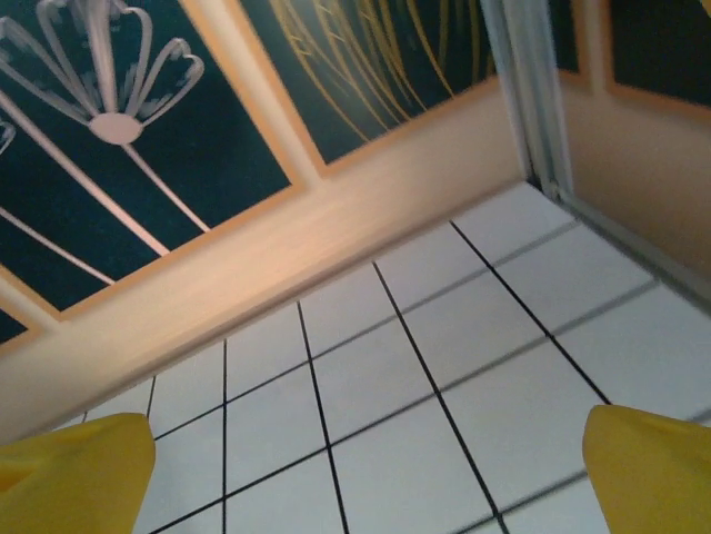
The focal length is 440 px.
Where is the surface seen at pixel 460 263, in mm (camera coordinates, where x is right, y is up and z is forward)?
(108, 9, 451)

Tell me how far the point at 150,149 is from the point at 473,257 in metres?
0.342

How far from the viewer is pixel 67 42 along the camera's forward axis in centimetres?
37.3

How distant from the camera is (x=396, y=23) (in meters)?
0.422

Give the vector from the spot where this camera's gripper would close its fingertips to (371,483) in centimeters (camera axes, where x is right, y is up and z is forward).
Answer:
(1.0, -12.2, 23.0)

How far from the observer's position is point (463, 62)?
0.457 meters

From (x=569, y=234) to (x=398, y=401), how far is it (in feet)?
0.749

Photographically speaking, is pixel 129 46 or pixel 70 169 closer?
pixel 129 46

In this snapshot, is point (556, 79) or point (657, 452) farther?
point (556, 79)

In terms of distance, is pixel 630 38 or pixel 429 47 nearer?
pixel 630 38

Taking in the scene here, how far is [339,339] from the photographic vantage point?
44.5 cm

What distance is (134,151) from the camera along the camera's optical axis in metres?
0.431

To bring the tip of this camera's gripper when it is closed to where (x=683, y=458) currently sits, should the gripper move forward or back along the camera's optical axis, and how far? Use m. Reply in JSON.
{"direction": "back", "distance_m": 0.027}

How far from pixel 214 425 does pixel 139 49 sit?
13.98 inches

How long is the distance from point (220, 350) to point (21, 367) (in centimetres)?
25.0

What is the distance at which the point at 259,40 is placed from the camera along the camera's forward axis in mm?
403

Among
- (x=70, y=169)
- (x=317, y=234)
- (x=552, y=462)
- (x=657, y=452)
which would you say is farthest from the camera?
(x=317, y=234)

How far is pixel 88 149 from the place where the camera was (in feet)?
1.378

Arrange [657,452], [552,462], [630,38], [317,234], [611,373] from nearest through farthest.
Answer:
[657,452] → [552,462] → [611,373] → [630,38] → [317,234]

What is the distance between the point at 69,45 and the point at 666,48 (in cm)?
47.5

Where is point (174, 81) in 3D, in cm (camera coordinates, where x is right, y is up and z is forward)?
(-16.8, 17.7, 40.6)

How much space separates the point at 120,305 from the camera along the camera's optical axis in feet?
1.690

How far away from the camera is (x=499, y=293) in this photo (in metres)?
0.402

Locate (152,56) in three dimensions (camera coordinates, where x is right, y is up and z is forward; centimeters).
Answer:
(-18.2, 19.3, 39.1)

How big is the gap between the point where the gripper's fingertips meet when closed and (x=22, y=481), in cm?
5.9

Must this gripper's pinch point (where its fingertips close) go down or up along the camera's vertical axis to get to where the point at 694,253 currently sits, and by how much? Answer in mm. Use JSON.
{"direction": "up", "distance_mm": 50}

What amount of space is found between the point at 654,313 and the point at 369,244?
30.7 centimetres
